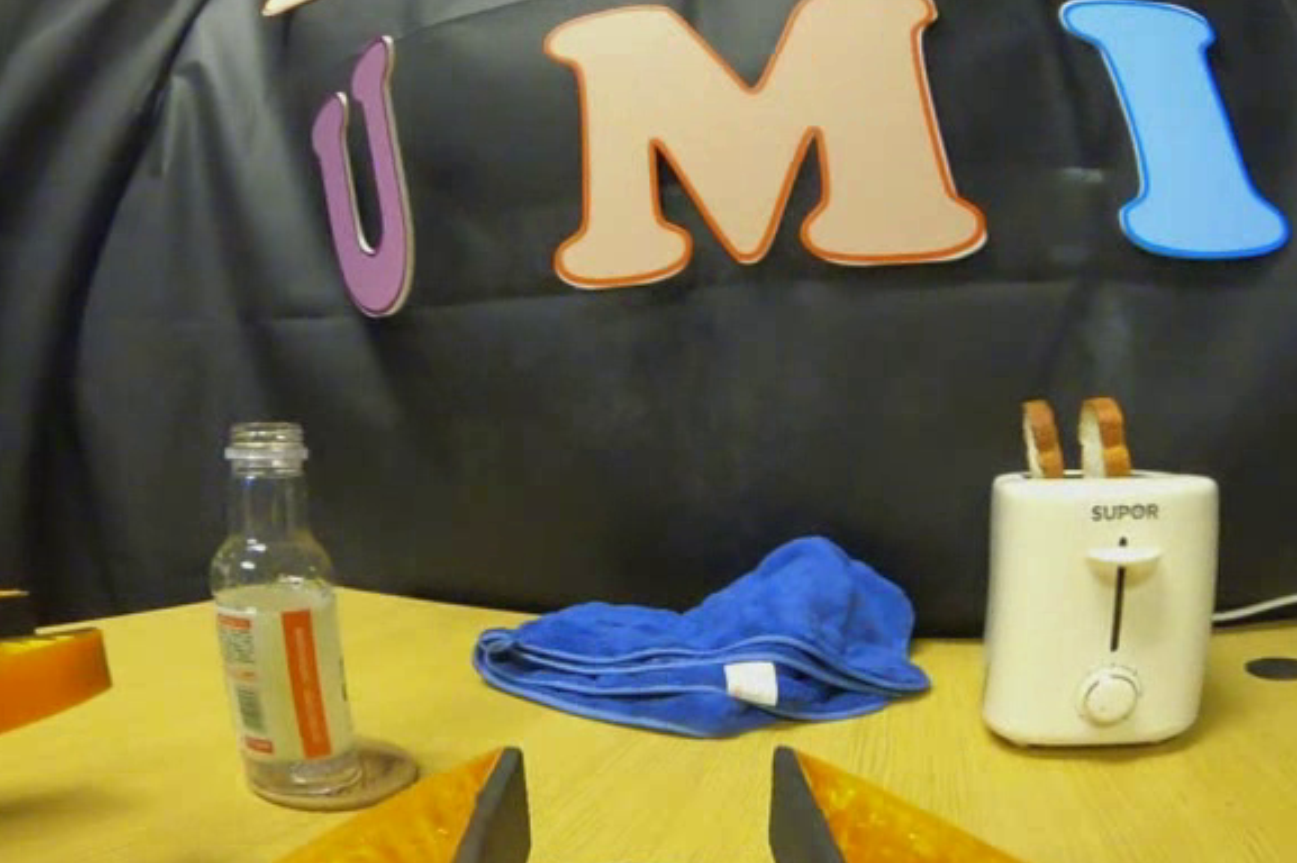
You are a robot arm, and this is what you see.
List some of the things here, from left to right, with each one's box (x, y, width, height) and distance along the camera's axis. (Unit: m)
1. clear bottle: [209, 423, 153, 375], 0.283 m
2. purple letter U: [310, 36, 104, 281], 0.714 m
3. blue towel: [472, 535, 456, 202], 0.492 m
4. white toaster: [982, 472, 236, 274], 0.333 m
5. bread slice: [1079, 398, 52, 78], 0.420 m

